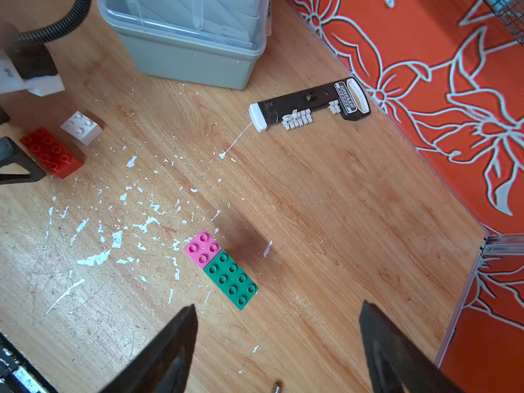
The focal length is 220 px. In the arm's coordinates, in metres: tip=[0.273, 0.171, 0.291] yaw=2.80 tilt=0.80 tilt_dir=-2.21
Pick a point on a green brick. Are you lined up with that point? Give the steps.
Green brick: at (232, 279)
Spot straight below the gripper: (235, 281)
Gap right in the image: about -0.005 m
Gap up in the image: about 0.004 m
Image right, in the arm's axes = (cos(yaw), sin(yaw)) = (cos(2.80), sin(2.80)) = (-0.942, 0.335)
Image up, in the arm's axes = (-sin(yaw), cos(yaw)) = (-0.335, -0.942)
Move = gap right * image right + gap up * image up = -0.005 * (-0.942, 0.335) + 0.004 * (-0.335, -0.942) = (0.003, -0.005) m
New position = tip + move = (0.273, 0.171) + (0.003, -0.005) = (0.276, 0.166) m
Distance to move = sqrt(0.003^2 + (-0.005)^2) = 0.006 m
Lined up (within 0.02 m)? 0.006 < 0.02, so yes
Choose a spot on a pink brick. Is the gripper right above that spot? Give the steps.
Pink brick: at (203, 246)
Spot straight below the gripper: (235, 281)
Gap right in the image: about -0.041 m
Gap up in the image: about 0.037 m
Image right, in the arm's axes = (cos(yaw), sin(yaw)) = (cos(2.80), sin(2.80)) = (-0.942, 0.335)
Image up, in the arm's axes = (-sin(yaw), cos(yaw)) = (-0.335, -0.942)
Move = gap right * image right + gap up * image up = -0.041 * (-0.942, 0.335) + 0.037 * (-0.335, -0.942) = (0.026, -0.049) m
New position = tip + move = (0.273, 0.171) + (0.026, -0.049) = (0.299, 0.122) m
Distance to move = sqrt(0.026^2 + (-0.049)^2) = 0.055 m
Lined up (within 0.02 m)? 0.055 >= 0.02, so no
